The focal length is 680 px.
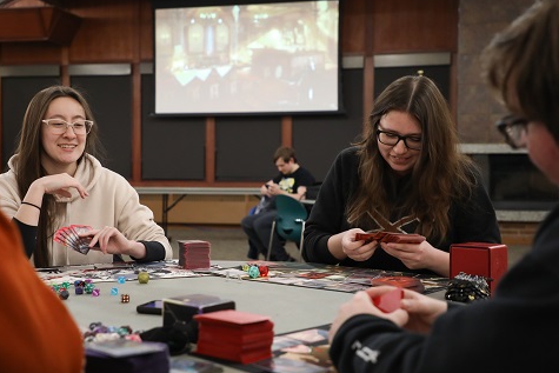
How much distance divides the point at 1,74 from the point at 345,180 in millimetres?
9710

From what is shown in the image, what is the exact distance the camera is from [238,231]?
405 inches

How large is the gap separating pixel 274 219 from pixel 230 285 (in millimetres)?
4304

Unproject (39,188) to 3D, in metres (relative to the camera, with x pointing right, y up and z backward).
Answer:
(-0.89, -0.01, -2.50)

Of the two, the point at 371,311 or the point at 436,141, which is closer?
the point at 371,311

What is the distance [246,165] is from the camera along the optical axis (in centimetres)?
1035

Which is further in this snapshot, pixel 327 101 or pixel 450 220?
pixel 327 101

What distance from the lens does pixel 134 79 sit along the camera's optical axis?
34.8 ft

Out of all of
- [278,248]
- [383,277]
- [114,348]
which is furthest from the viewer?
[278,248]

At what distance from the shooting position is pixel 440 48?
9734 mm

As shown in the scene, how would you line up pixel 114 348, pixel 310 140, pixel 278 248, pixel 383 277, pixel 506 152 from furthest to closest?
pixel 310 140 → pixel 506 152 → pixel 278 248 → pixel 383 277 → pixel 114 348

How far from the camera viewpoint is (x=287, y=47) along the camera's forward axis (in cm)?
990

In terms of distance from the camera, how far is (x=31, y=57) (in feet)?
36.0

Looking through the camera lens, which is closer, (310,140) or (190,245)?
(190,245)

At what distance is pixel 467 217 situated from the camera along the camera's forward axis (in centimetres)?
262

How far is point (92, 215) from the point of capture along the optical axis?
2.83 metres

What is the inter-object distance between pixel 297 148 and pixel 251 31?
185 cm

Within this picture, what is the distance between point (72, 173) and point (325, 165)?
7378 mm

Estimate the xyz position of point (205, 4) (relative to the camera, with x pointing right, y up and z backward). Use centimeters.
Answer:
(-109, 269, -1003)

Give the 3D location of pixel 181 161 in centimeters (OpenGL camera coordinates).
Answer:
(-152, 38, -1054)

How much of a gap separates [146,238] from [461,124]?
22.3 feet

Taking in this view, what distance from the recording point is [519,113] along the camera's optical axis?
3.23ft

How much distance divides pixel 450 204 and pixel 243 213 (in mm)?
7796
